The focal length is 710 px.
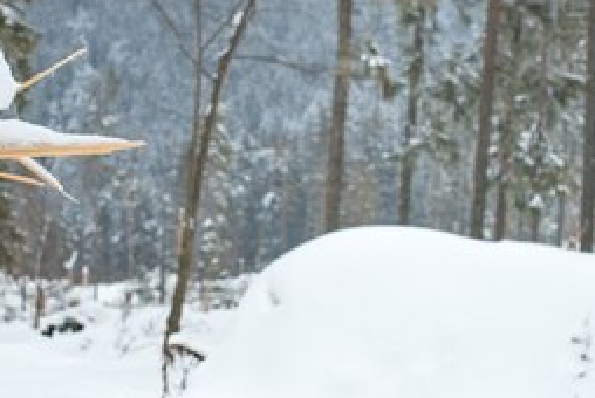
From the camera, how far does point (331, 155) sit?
1282 cm

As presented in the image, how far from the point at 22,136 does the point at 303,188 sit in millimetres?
61696

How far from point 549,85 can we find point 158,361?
1308 centimetres

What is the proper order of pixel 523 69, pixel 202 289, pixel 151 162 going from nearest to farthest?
pixel 523 69 → pixel 202 289 → pixel 151 162

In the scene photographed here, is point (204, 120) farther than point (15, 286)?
No

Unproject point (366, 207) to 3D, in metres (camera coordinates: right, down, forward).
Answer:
(4.40, 0.68, 47.74)

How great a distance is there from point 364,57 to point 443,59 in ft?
23.7

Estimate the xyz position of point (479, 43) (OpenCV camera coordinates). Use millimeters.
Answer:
(5191, -4455, 21823)

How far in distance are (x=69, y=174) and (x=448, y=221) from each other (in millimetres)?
34019

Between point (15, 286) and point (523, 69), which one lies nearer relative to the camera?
point (523, 69)

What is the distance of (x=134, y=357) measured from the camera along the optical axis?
12998 mm

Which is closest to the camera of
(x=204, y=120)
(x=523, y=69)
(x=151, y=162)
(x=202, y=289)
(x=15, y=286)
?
(x=204, y=120)

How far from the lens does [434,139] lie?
20.5 metres

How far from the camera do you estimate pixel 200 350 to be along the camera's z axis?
7551mm

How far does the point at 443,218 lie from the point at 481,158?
45.4 metres

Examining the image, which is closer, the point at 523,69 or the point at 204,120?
the point at 204,120

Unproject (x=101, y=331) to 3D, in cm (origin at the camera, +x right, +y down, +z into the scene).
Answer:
(-505, 342, 1767)

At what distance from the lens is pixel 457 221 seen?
57.0m

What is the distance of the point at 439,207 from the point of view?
184ft

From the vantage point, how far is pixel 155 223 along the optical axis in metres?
59.2

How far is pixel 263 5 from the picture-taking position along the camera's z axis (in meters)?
9.96

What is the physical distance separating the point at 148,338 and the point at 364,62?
24.4ft

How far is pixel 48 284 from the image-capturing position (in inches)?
1414
